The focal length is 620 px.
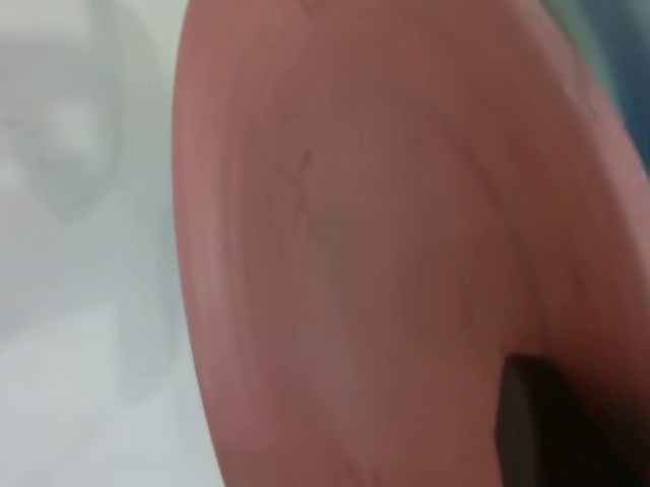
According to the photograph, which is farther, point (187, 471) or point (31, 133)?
point (187, 471)

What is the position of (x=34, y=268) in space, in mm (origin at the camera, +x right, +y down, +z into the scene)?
(-136, 9, 297)

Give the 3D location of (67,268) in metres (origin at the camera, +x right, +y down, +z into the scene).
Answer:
(-0.124, 0.010, 0.305)

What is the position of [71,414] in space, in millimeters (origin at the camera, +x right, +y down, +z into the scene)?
(-129, 87, 325)

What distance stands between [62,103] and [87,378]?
14.0 cm

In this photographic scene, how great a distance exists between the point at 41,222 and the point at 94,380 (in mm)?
89

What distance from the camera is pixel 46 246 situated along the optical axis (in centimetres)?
29.8

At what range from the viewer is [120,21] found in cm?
29.1

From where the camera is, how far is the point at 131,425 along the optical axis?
0.34 m

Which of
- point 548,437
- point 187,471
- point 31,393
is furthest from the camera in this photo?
point 187,471

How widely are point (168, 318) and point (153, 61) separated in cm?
13.5

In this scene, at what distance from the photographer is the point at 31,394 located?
31.1 cm

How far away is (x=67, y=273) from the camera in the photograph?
30.6 centimetres

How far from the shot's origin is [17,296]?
0.30m

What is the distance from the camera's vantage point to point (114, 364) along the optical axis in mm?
331

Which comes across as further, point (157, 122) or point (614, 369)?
point (157, 122)

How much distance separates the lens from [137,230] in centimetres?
32.0

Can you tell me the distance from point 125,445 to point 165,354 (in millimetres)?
55

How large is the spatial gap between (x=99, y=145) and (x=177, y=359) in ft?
0.41

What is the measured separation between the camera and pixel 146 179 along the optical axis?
316 millimetres

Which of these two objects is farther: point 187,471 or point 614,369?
point 187,471

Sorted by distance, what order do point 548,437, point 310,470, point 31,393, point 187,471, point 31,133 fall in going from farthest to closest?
point 187,471 → point 31,393 → point 31,133 → point 310,470 → point 548,437

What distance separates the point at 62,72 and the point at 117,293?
0.365ft
